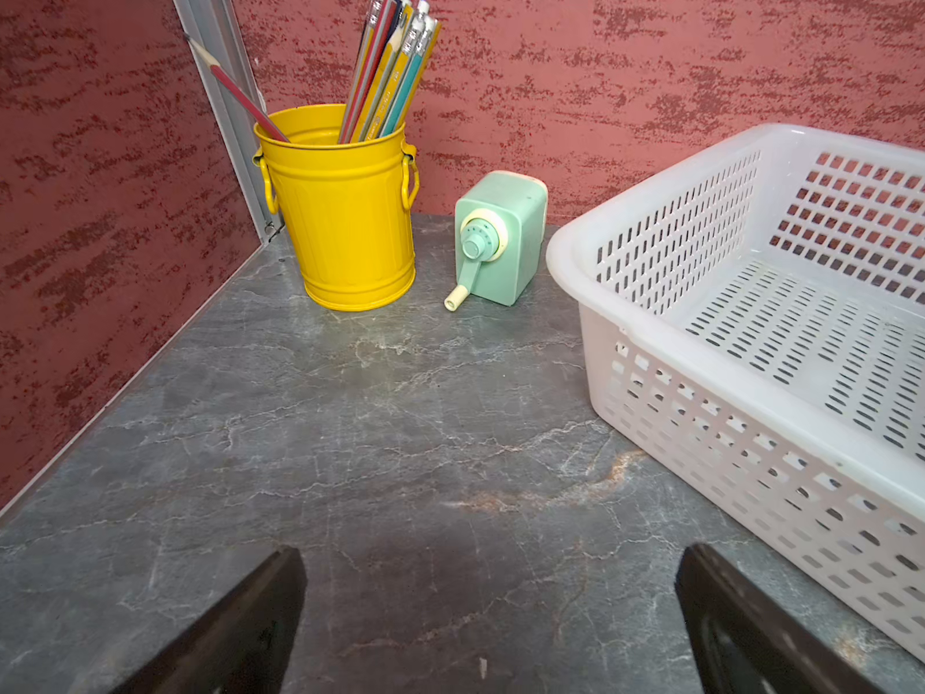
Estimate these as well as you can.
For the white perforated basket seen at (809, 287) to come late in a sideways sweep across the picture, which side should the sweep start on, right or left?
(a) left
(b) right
a
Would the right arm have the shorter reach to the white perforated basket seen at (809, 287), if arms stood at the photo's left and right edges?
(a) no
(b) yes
b
